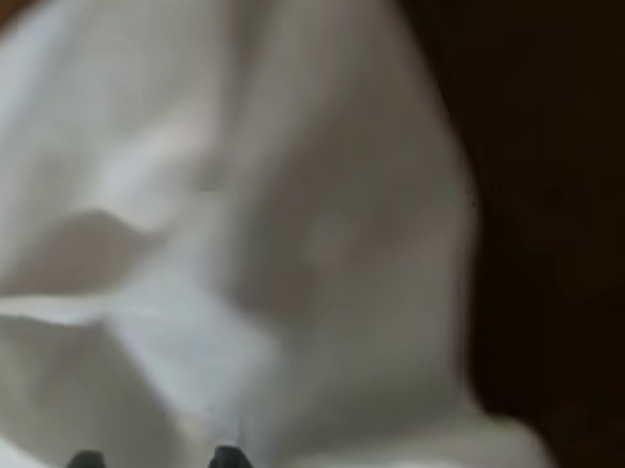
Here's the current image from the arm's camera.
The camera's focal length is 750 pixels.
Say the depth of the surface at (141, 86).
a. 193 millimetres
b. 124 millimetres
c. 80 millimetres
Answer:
b
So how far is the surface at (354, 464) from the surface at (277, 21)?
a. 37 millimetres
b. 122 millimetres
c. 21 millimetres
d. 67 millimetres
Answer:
d
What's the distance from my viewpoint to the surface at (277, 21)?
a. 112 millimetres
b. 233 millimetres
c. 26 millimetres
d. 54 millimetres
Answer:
a
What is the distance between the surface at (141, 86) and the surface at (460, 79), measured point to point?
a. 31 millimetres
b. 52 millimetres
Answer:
b
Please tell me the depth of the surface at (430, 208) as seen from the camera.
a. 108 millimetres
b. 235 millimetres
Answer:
a
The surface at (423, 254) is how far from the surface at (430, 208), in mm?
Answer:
7 millimetres.
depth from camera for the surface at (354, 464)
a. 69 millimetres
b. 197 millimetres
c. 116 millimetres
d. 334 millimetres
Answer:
c
